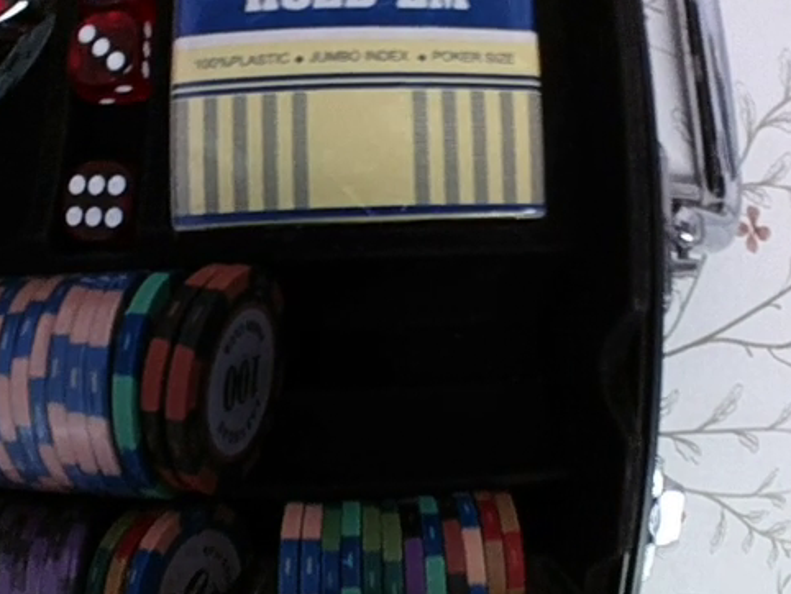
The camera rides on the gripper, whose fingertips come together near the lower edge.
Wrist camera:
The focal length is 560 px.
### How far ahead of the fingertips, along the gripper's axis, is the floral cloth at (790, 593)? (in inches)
0.8 in

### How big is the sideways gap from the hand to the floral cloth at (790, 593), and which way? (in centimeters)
13.1 cm right

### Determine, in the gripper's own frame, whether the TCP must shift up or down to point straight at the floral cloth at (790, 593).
down

